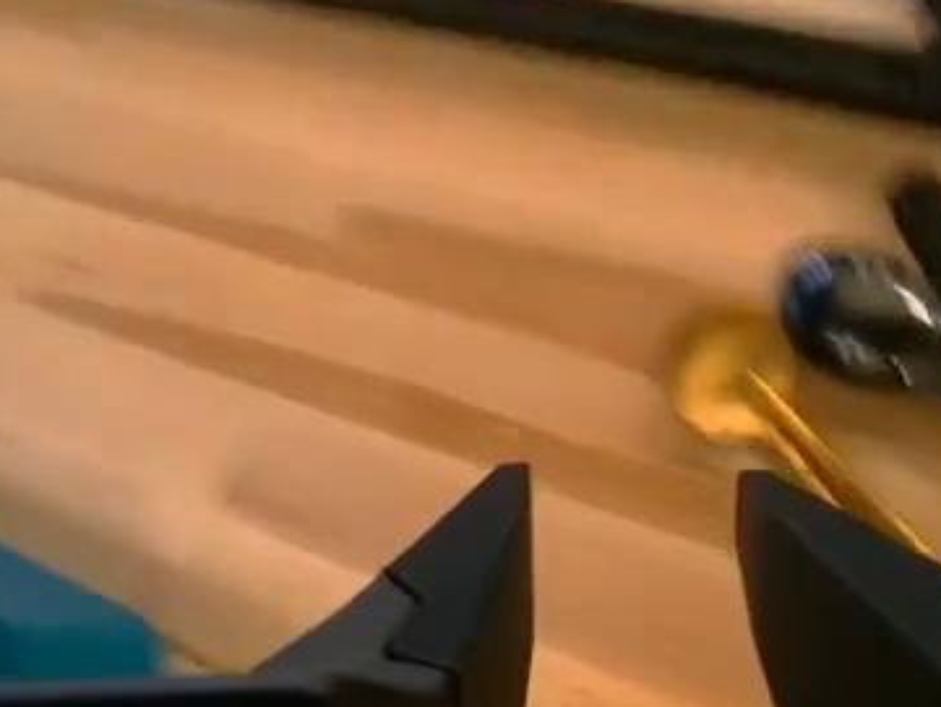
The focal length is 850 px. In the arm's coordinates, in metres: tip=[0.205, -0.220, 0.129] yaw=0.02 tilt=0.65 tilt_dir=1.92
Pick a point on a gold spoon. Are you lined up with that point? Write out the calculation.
Gold spoon: at (731, 382)
Where the gripper would land if lowered straight down: (728, 537)
Error right in the picture ~ 0.003 m
Error up in the picture ~ 0.045 m
Picture right, in the arm's axes = (cos(yaw), sin(yaw)) = (cos(0.02), sin(0.02)) = (1.000, 0.020)
Picture up, in the arm's axes = (-sin(yaw), cos(yaw)) = (-0.020, 1.000)
Move = error right * picture right + error up * picture up = 0.003 * (1.000, 0.020) + 0.045 * (-0.020, 1.000) = (0.002, 0.045) m
Goal = tip + move = (0.205, -0.220) + (0.002, 0.045) = (0.207, -0.175) m
Length of the move = sqrt(0.002**2 + 0.045**2) = 0.045 m
Lined up (within 0.02 m)? 0.045 >= 0.02, so no
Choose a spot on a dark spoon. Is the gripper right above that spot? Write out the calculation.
Dark spoon: at (853, 316)
Where the gripper would land if lowered straight down: (728, 537)
Error right in the picture ~ 0.038 m
Error up in the picture ~ 0.061 m
Picture right, in the arm's axes = (cos(yaw), sin(yaw)) = (cos(0.02), sin(0.02)) = (1.000, 0.020)
Picture up, in the arm's axes = (-sin(yaw), cos(yaw)) = (-0.020, 1.000)
Move = error right * picture right + error up * picture up = 0.038 * (1.000, 0.020) + 0.061 * (-0.020, 1.000) = (0.037, 0.062) m
Goal = tip + move = (0.205, -0.220) + (0.037, 0.062) = (0.242, -0.158) m
Length of the move = sqrt(0.037**2 + 0.062**2) = 0.072 m
Lined up (within 0.02 m)? 0.072 >= 0.02, so no
